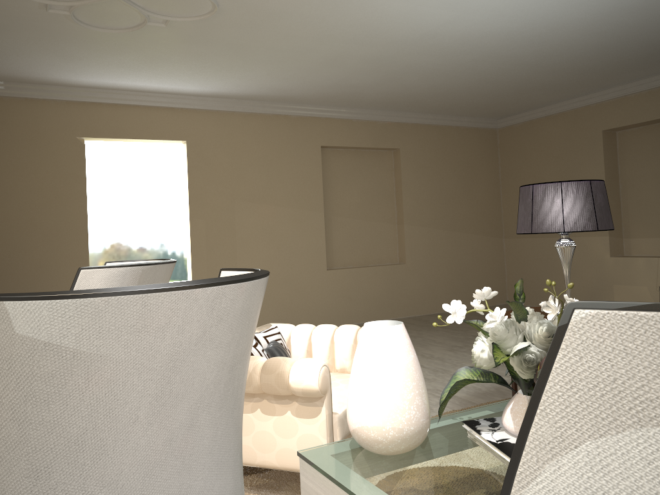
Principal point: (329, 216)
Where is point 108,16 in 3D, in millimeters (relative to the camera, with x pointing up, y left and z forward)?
(1221, 1348, 3475)

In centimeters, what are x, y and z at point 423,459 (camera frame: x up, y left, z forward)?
(-249, -96, 587)

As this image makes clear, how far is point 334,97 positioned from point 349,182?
107cm

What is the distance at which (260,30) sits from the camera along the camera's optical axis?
3.83 m

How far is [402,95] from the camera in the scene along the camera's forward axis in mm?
5828

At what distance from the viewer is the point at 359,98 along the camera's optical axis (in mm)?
5851

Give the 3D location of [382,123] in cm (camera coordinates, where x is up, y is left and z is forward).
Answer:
(107, -60, 651)

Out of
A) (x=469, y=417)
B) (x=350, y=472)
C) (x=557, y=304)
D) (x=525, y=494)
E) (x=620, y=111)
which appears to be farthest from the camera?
(x=350, y=472)

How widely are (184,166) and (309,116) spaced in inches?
56.0

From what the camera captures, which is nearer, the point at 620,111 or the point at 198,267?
the point at 198,267

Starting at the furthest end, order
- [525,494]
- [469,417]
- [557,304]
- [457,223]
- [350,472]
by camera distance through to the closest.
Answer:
[457,223] > [350,472] > [469,417] > [557,304] > [525,494]

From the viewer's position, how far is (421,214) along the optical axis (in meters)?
6.70

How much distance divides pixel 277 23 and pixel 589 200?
7.22 feet

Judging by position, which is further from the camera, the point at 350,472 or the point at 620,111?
the point at 350,472

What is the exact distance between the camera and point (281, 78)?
5.01m

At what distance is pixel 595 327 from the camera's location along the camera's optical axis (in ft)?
0.96

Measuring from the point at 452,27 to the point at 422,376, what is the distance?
2.89 m

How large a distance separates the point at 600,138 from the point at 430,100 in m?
1.83

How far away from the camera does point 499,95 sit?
236 inches

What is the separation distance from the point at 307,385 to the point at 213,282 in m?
1.42

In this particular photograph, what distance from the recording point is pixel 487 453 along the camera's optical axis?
5200 millimetres

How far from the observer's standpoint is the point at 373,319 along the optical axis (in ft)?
20.7
